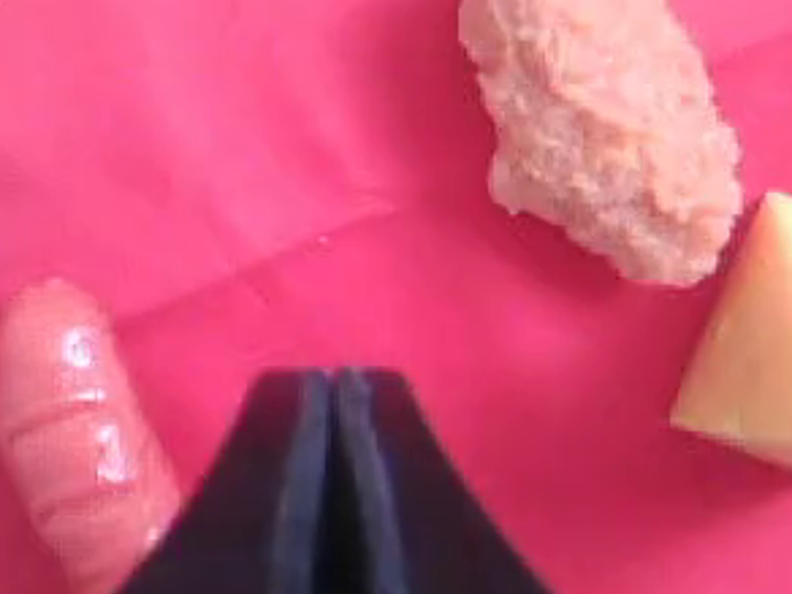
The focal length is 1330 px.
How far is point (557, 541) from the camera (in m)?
0.258
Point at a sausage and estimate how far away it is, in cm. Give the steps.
Position in the image: (77, 443)
Edge pixels: (8, 468), (141, 413)
Span in the image = √((141 - 8)² + (468 - 413)²) = 144 px
True span ≈ 2.6 cm
Depth = focal length × true span / span in the image = 1330 × 2.6 / 144 = 24.0 cm
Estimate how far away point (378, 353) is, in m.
0.254
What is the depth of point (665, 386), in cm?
25.2
